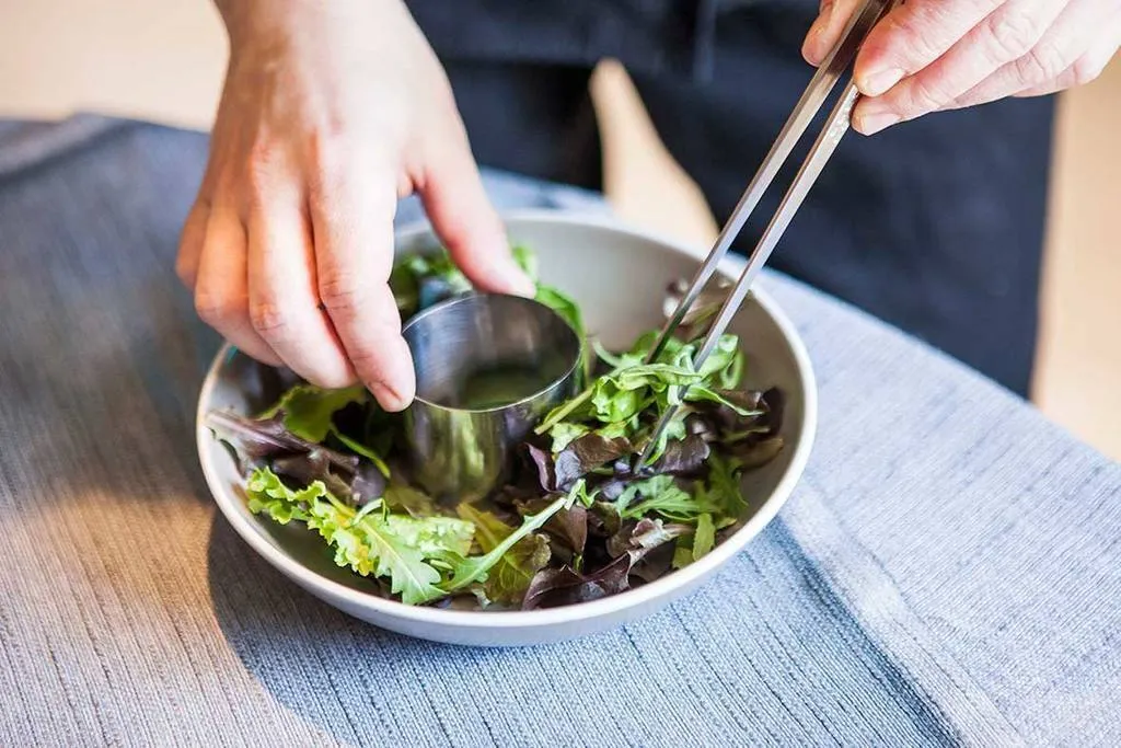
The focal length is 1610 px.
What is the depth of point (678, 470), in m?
0.541
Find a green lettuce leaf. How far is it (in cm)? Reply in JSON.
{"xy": [368, 534], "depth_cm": 51.3}
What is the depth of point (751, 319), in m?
0.583
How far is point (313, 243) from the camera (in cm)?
54.2
